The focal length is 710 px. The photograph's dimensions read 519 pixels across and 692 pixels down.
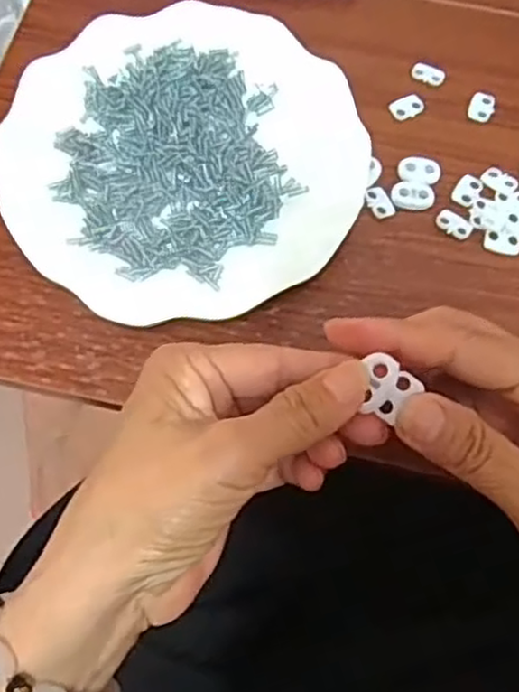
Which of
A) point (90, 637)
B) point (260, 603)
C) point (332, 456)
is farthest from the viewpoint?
point (260, 603)

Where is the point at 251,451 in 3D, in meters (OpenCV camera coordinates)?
(-0.003, 0.033, 0.228)

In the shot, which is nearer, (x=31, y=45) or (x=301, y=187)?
(x=301, y=187)

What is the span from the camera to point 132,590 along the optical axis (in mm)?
227

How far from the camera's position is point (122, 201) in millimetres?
361

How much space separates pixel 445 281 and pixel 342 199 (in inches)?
2.66

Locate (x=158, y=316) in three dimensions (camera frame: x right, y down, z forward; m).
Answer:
(-0.047, -0.014, 0.327)

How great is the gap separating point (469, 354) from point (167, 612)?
5.43 inches

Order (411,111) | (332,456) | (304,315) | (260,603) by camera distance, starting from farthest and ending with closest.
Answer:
(260,603), (411,111), (304,315), (332,456)

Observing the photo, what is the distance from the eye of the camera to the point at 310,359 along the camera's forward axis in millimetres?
263

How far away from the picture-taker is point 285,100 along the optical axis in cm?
38.4

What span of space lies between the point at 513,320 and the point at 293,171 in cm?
13.5

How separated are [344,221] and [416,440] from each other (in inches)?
5.52

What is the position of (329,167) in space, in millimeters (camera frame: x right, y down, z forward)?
(36, -93, 367)

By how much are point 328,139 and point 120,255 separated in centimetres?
12.6

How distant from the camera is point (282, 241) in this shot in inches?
13.95

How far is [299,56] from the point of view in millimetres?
383

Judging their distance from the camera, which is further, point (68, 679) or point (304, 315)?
point (304, 315)

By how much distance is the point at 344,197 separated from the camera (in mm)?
358

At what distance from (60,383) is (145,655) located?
0.16 meters

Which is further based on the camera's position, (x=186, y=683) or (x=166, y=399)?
(x=186, y=683)

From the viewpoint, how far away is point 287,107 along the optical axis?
0.38 m

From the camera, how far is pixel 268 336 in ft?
1.17
